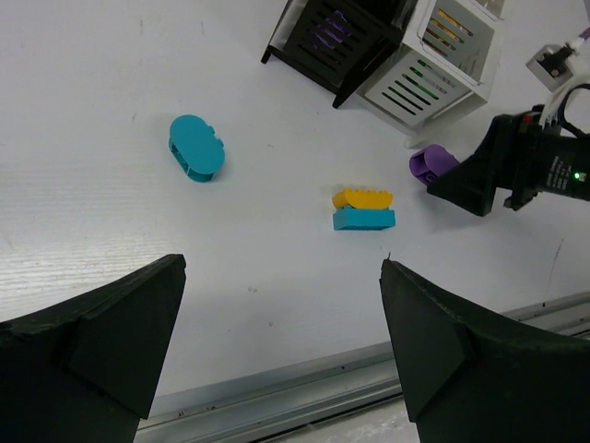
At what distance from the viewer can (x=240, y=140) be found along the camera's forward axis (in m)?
0.396

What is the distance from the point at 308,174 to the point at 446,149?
0.216 meters

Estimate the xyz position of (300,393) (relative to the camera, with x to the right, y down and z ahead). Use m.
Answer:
(0.005, 0.179, 0.382)

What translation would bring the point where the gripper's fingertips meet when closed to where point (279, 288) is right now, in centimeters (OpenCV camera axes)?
(-1.0, 5.1, 23.6)

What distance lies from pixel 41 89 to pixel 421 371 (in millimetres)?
398

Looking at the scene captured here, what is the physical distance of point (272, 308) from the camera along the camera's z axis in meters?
0.379

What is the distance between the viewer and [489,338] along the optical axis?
0.068m

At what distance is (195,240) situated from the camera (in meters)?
0.362

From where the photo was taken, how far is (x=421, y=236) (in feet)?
1.511

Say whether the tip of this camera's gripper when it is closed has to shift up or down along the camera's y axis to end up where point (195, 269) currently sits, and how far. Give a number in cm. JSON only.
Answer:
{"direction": "down", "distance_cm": 2.7}

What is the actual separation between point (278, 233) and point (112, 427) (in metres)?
0.305

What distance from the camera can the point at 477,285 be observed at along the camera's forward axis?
1.579 ft

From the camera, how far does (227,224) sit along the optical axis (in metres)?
0.376

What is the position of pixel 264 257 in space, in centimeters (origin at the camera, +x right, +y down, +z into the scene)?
(-3.3, 3.4, 38.5)

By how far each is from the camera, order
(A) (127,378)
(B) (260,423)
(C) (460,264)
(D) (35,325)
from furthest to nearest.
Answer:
(C) (460,264) > (B) (260,423) > (A) (127,378) > (D) (35,325)

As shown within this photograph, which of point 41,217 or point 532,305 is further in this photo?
point 532,305

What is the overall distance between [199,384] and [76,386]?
293 mm

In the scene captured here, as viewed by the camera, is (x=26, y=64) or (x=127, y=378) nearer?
(x=127, y=378)

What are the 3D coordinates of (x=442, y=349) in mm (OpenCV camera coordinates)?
(35, 30, 86)

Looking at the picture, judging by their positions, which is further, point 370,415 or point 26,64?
point 370,415

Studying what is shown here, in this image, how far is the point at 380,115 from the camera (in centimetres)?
46.2

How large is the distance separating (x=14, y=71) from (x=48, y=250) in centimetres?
16.9

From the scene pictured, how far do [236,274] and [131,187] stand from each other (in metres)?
0.133

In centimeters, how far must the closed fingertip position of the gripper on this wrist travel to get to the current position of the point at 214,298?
23.0

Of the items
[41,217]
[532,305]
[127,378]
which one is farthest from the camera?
[532,305]

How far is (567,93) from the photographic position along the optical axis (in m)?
0.325

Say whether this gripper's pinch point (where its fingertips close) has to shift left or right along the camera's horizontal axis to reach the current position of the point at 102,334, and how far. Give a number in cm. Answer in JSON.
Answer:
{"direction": "left", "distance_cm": 4.1}
